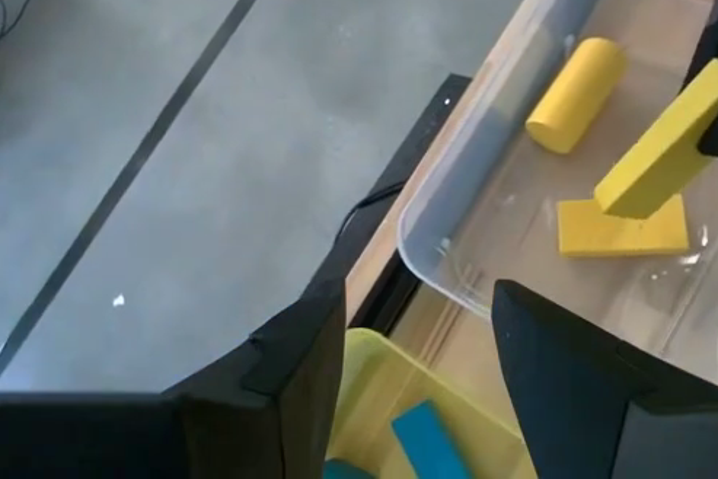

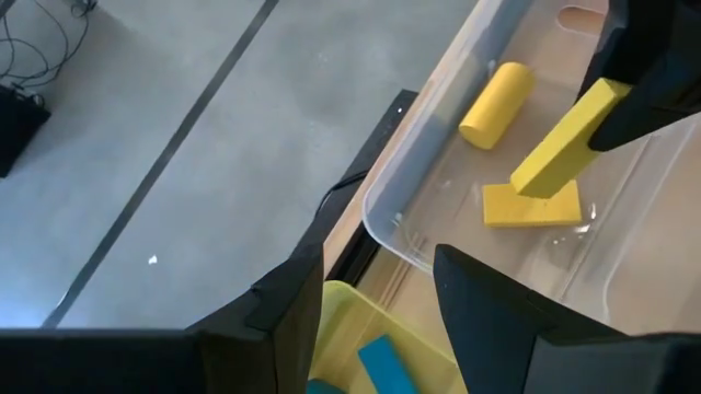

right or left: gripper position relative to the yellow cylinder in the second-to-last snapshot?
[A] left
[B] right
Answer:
[A] left
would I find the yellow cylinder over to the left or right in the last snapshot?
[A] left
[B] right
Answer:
[B] right
